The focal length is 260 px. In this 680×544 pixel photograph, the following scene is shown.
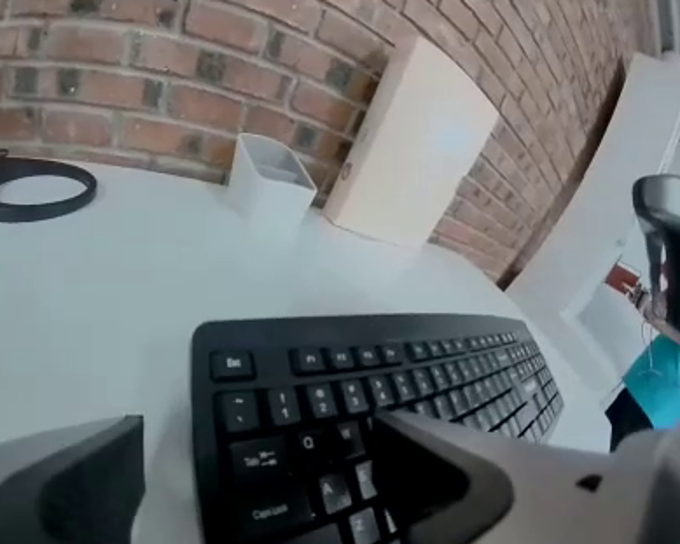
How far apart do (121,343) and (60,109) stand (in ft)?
1.202

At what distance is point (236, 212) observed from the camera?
0.325 m

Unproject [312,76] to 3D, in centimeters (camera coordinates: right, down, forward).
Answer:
(-2.7, -30.3, 36.6)

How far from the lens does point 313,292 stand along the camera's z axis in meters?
0.274

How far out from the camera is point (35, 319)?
0.285 feet

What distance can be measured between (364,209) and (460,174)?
0.223 m

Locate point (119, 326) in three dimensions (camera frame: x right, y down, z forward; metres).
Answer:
(-0.132, 0.033, 0.122)

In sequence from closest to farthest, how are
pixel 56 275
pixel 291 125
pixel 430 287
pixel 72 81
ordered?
pixel 56 275, pixel 72 81, pixel 291 125, pixel 430 287

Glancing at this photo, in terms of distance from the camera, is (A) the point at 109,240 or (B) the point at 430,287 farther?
(B) the point at 430,287

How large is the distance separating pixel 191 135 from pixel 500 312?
66.4 centimetres

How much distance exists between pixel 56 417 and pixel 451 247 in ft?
3.044

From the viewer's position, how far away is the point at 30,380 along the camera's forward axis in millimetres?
66

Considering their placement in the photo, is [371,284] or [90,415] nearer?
[90,415]

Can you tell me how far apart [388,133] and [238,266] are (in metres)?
0.310

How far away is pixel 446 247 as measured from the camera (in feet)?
2.728

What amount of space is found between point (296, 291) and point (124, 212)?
7.80 inches

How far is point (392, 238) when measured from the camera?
0.523 metres

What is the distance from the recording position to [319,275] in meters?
0.306

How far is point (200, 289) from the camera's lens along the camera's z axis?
187 mm

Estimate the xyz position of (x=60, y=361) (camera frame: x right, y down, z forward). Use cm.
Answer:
(-14.3, 4.7, 8.4)

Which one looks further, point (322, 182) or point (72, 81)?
point (322, 182)

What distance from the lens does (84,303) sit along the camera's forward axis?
117mm

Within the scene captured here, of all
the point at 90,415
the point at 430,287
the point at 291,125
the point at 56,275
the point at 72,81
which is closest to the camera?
the point at 90,415
